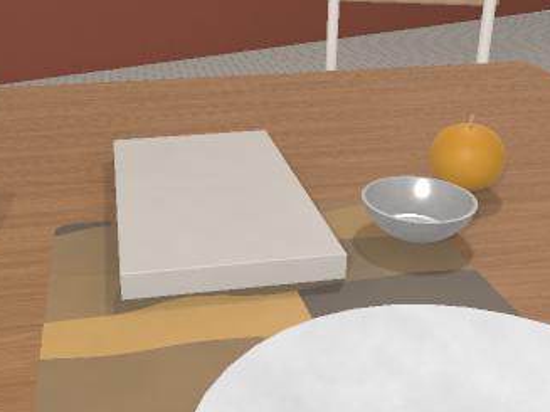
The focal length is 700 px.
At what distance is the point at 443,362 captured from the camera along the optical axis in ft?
1.318

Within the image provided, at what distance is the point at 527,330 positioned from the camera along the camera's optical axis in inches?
16.22

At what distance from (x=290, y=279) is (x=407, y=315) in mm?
95

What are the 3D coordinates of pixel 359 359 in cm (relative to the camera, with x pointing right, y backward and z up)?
(4.6, -39.8, -8.4)

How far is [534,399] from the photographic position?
1.254 feet

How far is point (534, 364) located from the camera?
397mm

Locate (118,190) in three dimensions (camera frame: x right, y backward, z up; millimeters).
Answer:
(-129, -575, 12)

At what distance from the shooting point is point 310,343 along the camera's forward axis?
0.398m

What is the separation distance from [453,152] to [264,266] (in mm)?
220

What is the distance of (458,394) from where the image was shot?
38.7cm

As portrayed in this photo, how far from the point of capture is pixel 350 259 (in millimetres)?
522

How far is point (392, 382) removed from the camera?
390 millimetres
